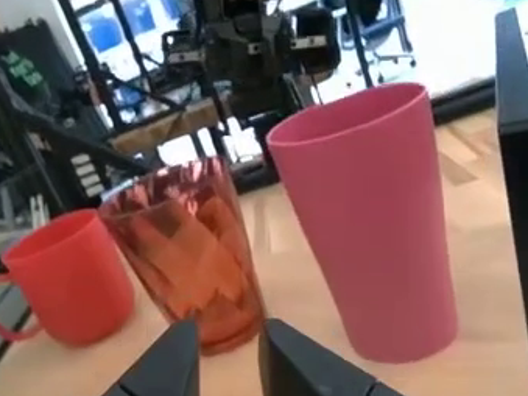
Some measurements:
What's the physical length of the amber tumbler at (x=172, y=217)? 13.3cm.
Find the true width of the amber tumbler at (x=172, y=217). 7.3cm.
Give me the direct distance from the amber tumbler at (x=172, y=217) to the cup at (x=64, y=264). 13.3cm.
